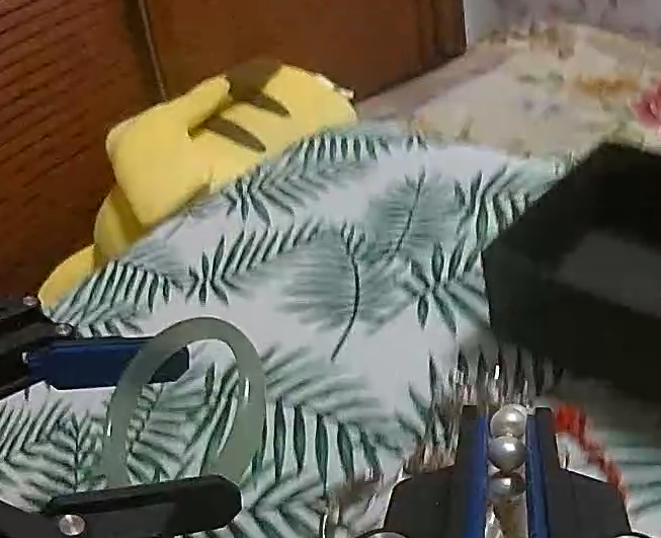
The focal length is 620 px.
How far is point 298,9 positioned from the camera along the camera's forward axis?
113.3 centimetres

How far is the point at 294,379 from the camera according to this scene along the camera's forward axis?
0.32 metres

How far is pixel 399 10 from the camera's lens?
4.381 feet

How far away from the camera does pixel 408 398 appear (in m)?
0.29

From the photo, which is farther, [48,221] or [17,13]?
[48,221]

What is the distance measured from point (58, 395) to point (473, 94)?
3.323 feet

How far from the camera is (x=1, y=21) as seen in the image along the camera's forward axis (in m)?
0.77

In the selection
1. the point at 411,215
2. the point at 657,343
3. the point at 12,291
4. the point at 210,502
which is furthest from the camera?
the point at 12,291

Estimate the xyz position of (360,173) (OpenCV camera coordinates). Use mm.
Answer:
(22, -72, 475)

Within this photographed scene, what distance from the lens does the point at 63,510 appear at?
14.5 centimetres

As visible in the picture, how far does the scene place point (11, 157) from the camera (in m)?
0.86

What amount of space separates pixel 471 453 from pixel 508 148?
3.267ft

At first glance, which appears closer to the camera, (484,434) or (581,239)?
(484,434)

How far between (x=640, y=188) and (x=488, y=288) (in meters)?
0.12

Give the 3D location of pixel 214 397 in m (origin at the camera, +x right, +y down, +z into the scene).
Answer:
(-0.064, 0.066, 0.322)

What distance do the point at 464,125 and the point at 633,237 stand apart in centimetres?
79.3

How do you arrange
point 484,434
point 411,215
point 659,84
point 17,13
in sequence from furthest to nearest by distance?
point 659,84, point 17,13, point 411,215, point 484,434

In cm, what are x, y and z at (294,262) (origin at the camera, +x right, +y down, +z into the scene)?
(-2.4, -0.4, 40.3)

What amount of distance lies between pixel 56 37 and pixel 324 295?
0.74 m

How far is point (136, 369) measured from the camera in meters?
0.22

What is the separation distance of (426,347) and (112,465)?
0.553 feet

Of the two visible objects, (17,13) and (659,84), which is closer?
(17,13)

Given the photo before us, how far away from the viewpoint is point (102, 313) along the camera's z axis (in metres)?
0.41
